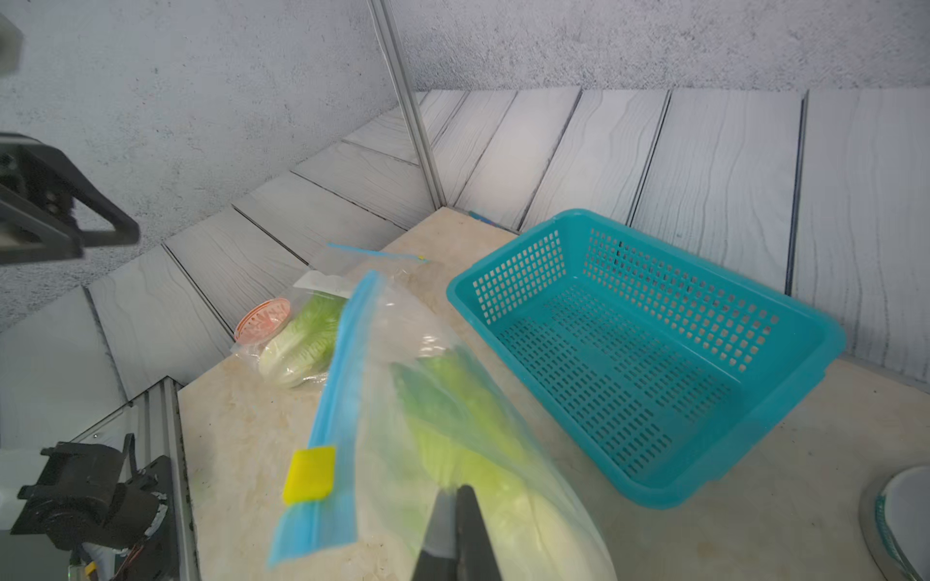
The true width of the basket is 23.9 cm.
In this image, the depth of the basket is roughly 41.2 cm.
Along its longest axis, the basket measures 34.7 cm.
